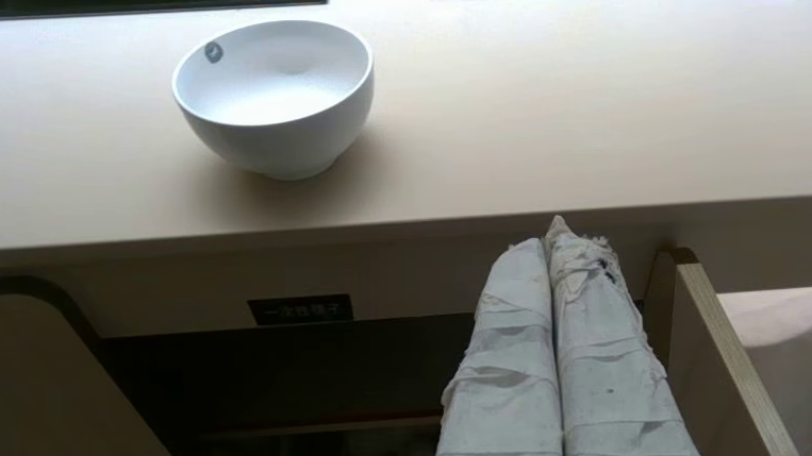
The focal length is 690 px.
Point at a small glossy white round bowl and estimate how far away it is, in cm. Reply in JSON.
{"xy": [274, 87], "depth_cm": 44.5}
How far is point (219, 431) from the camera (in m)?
0.782
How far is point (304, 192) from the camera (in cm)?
41.3
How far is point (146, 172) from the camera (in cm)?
42.2
